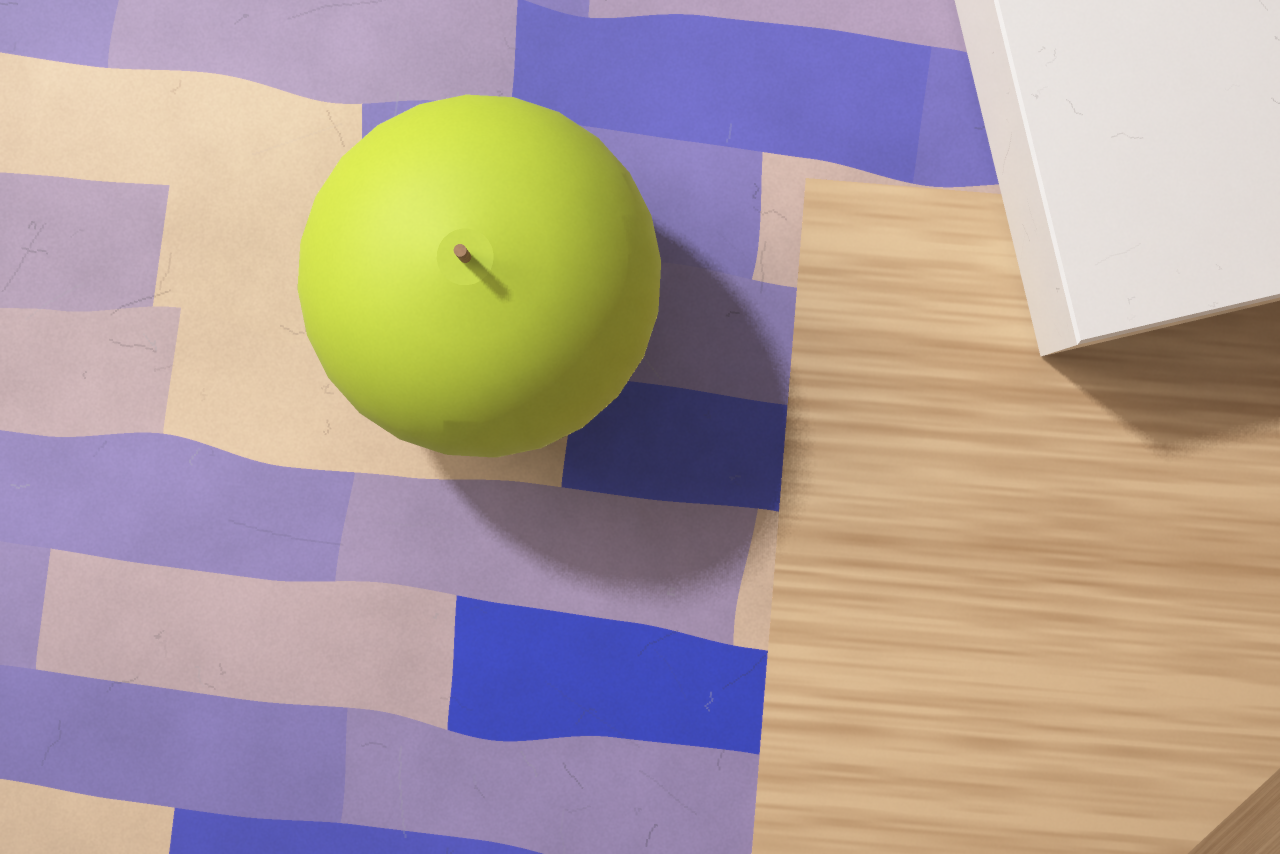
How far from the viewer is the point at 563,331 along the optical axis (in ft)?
1.208

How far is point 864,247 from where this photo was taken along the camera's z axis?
436 mm

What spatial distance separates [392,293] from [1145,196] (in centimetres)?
16.7

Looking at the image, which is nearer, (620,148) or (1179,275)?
(1179,275)

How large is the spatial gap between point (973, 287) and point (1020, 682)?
0.314 feet

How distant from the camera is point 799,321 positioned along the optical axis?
0.435m

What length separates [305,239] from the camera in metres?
0.383

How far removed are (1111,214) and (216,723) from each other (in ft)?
0.788

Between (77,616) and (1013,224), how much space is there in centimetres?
24.4

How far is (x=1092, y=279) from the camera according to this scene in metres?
0.397

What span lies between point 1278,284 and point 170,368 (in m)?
0.258

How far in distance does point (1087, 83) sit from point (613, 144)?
113 mm

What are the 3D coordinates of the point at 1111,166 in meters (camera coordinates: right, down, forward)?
(0.104, -0.058, 0.398)

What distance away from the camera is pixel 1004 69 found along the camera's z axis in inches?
15.94

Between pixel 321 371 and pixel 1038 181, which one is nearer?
pixel 1038 181

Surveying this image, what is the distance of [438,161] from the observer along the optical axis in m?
0.367

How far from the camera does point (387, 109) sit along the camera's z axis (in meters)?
0.437

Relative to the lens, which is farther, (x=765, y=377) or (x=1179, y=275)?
(x=765, y=377)

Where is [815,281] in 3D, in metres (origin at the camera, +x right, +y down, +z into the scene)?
(0.042, -0.035, 0.436)

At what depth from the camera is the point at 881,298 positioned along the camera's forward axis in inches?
17.14

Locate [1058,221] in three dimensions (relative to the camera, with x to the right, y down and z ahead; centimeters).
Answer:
(9.2, -4.5, 39.8)
